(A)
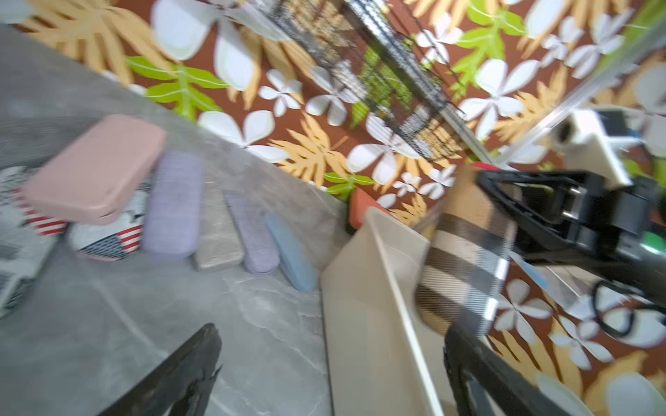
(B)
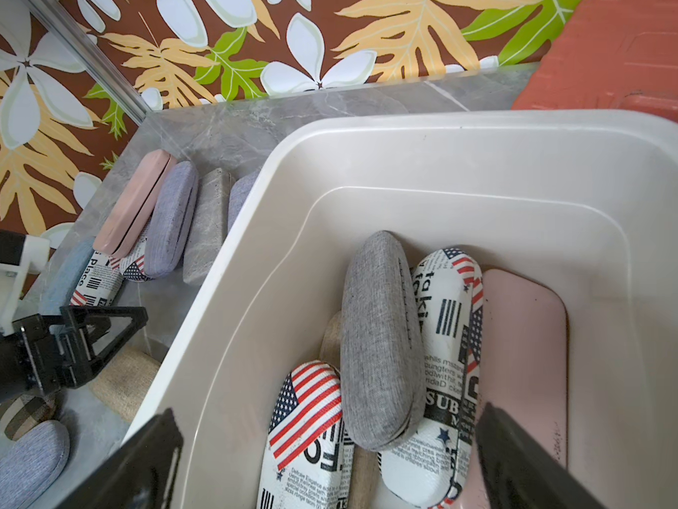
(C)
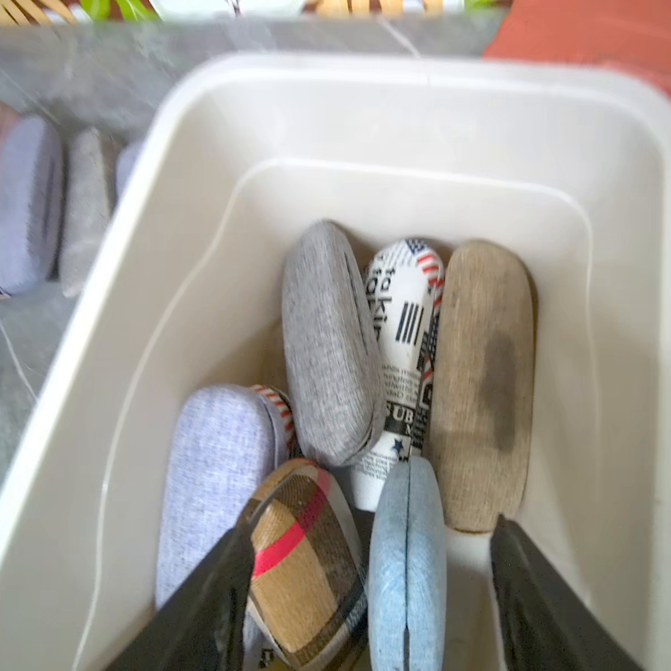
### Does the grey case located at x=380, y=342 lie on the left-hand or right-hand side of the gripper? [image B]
right

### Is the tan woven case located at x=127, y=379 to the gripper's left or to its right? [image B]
left

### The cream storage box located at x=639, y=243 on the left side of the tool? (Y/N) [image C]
N

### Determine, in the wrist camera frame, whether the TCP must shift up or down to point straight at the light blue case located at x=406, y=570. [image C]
down

